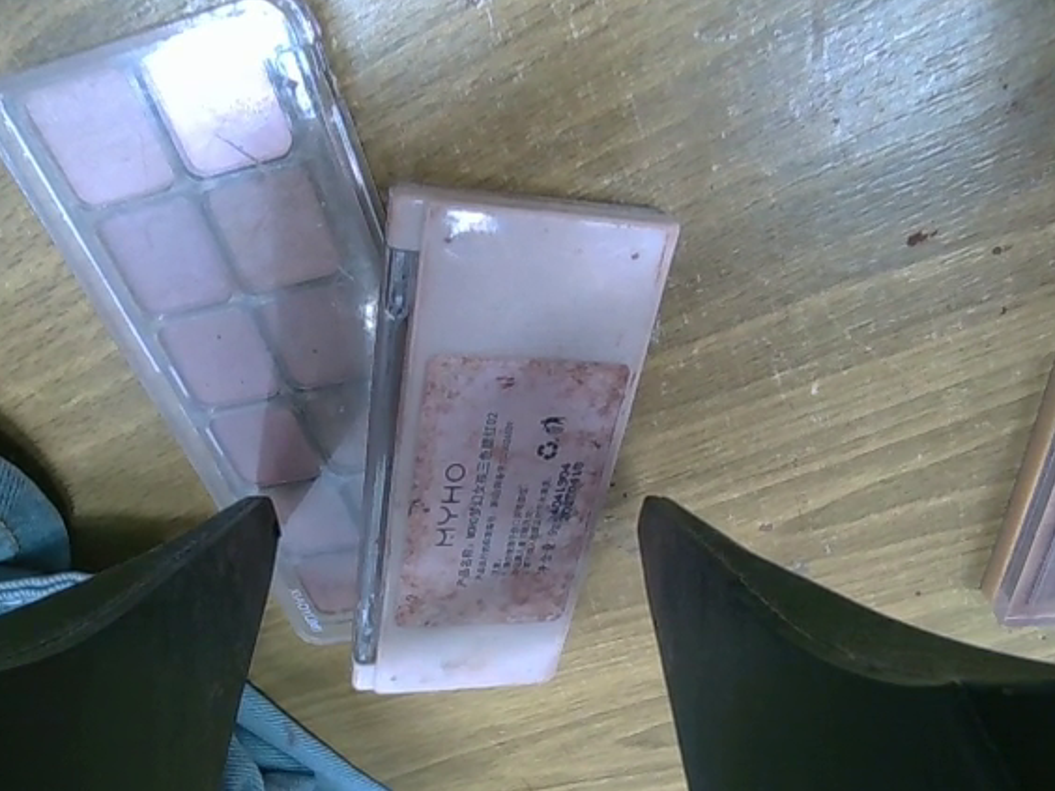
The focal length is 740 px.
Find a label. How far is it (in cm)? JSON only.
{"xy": [517, 432], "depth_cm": 12.7}
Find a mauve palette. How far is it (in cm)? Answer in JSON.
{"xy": [186, 156], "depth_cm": 11.7}
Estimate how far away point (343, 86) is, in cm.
11.4
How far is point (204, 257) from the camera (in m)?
0.127
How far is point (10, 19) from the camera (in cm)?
11.1
